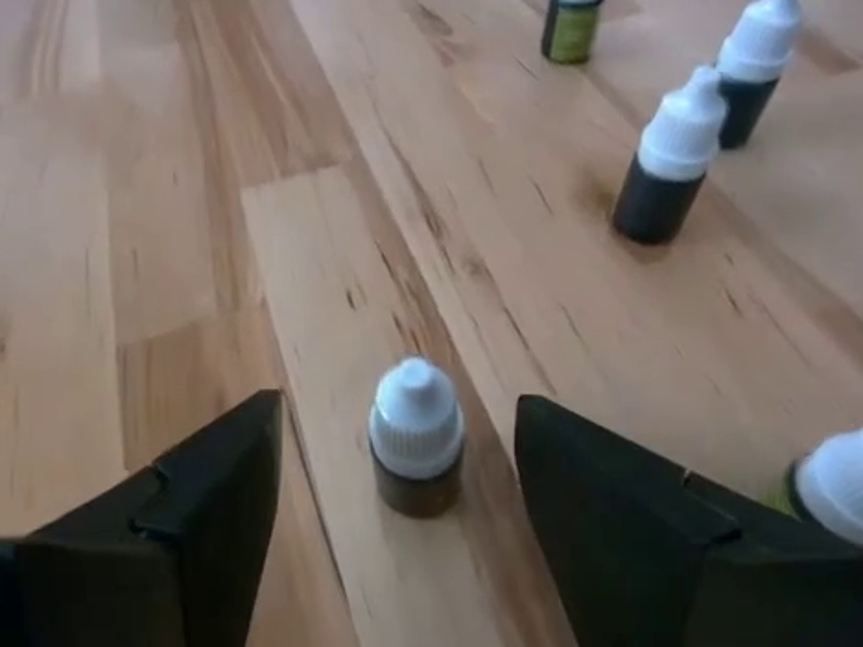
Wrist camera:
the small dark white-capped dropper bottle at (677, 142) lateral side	Right.
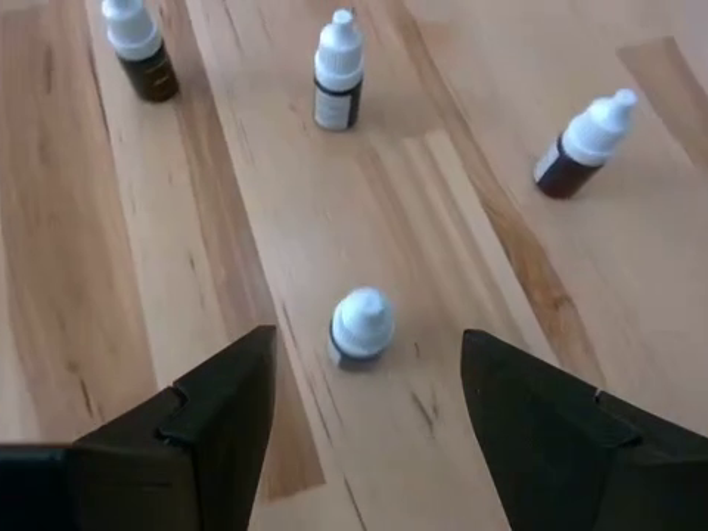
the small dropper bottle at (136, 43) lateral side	Left.
